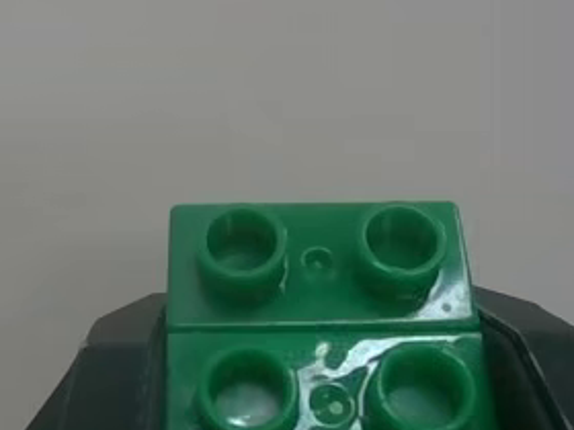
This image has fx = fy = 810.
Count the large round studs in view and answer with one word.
Four

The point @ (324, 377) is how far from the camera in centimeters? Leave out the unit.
8.0

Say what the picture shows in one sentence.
The picture shows glossy green toy brickwork with hollow studs between two dark gripper fingers, against a plain grey background.

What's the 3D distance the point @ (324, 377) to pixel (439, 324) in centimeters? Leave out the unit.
1.3

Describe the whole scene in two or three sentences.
Shiny green plastic toy brickwork with round hollow studs fills the lower middle of the view, with a seam running across it. Dark gripper fingers are on its left and right sides. The background is a plain, blurry grey surface.

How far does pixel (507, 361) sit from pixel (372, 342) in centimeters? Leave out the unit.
1.3

